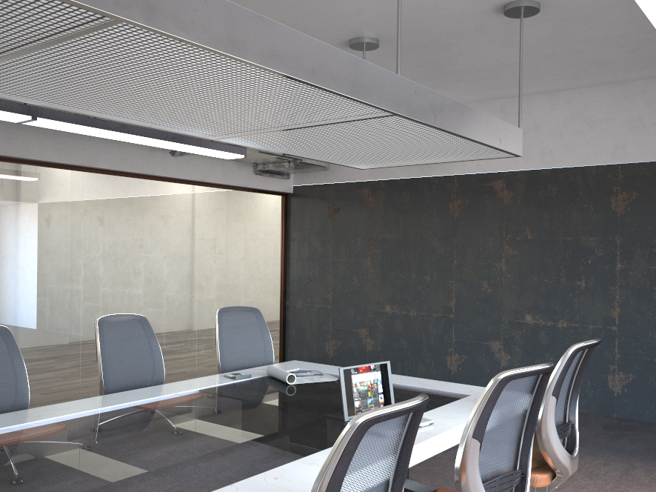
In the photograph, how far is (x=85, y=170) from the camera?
674 cm

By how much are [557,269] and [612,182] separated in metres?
1.04

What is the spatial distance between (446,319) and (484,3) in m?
4.03

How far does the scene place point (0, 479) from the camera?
2375 millimetres

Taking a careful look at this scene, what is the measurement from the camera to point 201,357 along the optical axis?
26.3 feet

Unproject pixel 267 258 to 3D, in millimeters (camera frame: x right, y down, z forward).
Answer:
(-823, 178, 8961)

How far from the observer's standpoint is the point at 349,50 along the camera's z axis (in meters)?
5.71

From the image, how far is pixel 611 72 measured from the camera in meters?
6.26

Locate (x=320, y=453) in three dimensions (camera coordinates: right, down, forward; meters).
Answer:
(-0.03, 0.87, 2.73)

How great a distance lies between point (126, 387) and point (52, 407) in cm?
77

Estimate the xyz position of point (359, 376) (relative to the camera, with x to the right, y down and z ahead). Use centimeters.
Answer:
(16, 65, 328)

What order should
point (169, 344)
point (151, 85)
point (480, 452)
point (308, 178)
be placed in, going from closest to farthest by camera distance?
point (480, 452)
point (151, 85)
point (169, 344)
point (308, 178)

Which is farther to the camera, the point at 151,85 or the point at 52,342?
the point at 52,342

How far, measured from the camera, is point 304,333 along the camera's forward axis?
9.01 metres

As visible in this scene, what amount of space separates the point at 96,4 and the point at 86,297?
17.4ft

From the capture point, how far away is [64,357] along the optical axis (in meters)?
6.58

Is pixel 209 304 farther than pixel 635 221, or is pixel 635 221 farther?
pixel 209 304

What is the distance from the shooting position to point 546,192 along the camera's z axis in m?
7.03

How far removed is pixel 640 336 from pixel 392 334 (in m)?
2.86

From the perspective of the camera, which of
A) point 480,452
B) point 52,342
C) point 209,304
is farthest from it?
point 209,304

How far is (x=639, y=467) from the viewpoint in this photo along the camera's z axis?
497 centimetres

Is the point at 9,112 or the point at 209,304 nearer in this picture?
the point at 9,112

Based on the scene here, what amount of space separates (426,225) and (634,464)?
12.0 feet
